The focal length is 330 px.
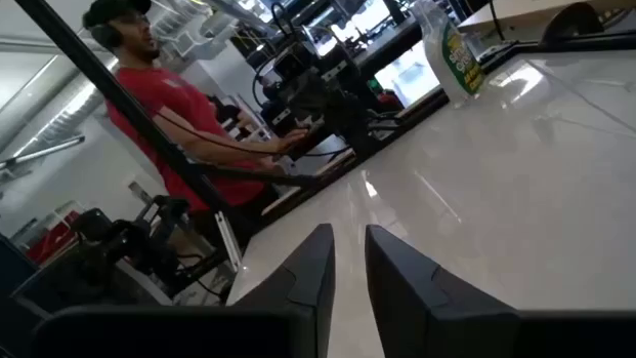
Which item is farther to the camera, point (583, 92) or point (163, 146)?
point (163, 146)

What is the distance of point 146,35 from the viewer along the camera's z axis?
1.053 metres

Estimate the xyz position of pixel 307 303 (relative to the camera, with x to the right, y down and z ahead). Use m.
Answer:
(-0.002, 0.022, 0.058)

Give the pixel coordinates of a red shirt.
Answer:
(186, 94)

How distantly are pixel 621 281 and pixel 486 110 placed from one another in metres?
0.394

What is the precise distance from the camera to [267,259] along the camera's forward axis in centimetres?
66.2

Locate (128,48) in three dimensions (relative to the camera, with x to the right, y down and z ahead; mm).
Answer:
(-596, -408, 1038)

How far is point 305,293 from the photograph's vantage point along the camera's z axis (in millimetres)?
62

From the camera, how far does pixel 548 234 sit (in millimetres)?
292

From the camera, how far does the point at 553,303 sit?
24.3 cm

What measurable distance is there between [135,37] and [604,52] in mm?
1158

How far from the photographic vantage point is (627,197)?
27.2 cm

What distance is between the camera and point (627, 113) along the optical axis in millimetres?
346

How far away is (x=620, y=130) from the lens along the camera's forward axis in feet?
1.097

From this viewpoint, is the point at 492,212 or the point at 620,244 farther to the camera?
the point at 492,212

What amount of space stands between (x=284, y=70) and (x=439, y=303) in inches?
22.46

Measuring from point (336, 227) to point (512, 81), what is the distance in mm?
405

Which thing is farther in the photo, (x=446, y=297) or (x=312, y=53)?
(x=312, y=53)
